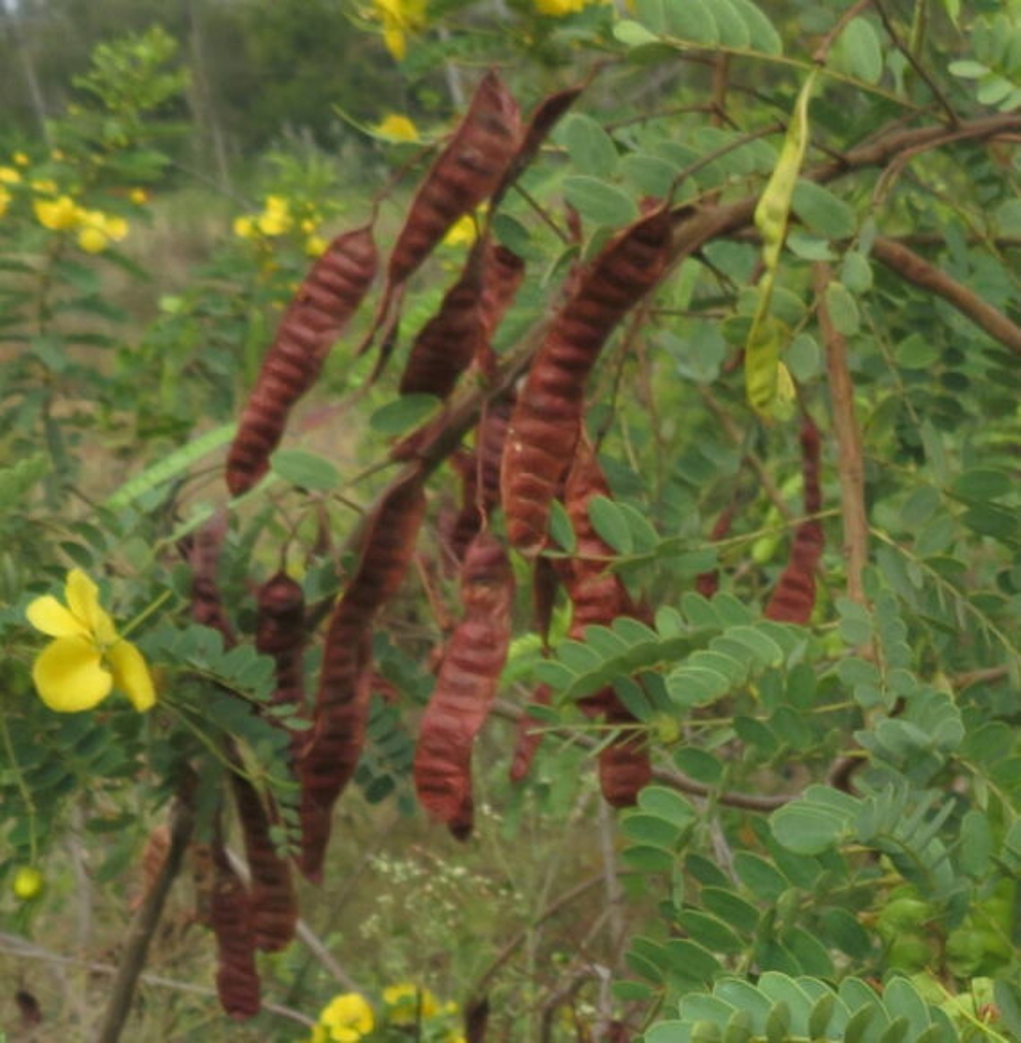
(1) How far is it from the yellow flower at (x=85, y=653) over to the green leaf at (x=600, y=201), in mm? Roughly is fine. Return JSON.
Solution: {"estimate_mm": 175}
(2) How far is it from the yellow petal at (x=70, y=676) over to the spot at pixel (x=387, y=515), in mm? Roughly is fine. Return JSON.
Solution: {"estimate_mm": 91}
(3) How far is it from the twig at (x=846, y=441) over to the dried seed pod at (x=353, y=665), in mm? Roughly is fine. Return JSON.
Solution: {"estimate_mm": 143}
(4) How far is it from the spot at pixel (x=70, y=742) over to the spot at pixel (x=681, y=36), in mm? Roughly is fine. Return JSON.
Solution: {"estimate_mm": 260}
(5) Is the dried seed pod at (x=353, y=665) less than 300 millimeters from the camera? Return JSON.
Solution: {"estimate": false}
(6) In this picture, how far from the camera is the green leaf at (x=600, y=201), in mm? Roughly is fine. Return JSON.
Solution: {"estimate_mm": 638}
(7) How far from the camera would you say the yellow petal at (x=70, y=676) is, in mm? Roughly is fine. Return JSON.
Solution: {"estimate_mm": 672}
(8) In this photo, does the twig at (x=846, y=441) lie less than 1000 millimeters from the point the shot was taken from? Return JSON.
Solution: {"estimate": true}
